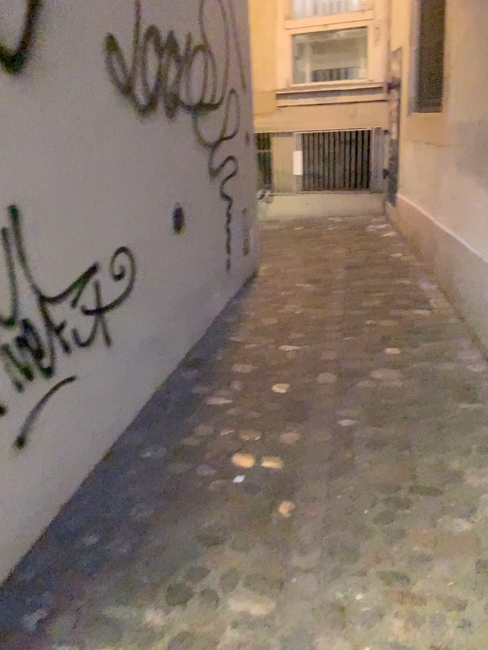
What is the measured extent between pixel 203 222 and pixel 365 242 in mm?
2022

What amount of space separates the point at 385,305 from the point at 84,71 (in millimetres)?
2136

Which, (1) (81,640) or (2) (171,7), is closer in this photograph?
(1) (81,640)

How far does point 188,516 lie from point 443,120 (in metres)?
2.61

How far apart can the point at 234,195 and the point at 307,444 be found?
1833mm

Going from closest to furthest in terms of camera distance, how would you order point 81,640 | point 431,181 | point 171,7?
1. point 81,640
2. point 171,7
3. point 431,181

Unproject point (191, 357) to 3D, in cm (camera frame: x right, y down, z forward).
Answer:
(-25, 16, 298)

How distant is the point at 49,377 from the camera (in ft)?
6.25

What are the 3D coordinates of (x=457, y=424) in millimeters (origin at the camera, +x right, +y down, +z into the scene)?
(807, 374, 2355)

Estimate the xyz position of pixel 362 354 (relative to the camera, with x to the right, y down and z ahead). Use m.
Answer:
(0.56, 0.14, 2.95)

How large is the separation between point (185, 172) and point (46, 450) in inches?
59.7

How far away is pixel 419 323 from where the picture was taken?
3.23 metres

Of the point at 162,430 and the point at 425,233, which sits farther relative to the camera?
the point at 425,233

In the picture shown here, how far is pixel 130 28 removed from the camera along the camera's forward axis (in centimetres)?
226

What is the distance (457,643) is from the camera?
1502 millimetres

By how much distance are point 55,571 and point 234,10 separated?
3.11 metres

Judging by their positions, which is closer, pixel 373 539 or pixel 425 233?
pixel 373 539

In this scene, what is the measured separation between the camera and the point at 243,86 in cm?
373

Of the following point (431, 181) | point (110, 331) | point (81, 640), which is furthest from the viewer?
point (431, 181)

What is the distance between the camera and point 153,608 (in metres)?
1.63

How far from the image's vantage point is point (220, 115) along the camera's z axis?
3.36m

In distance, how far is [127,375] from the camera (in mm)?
2407

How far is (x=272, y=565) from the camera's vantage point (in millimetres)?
1759
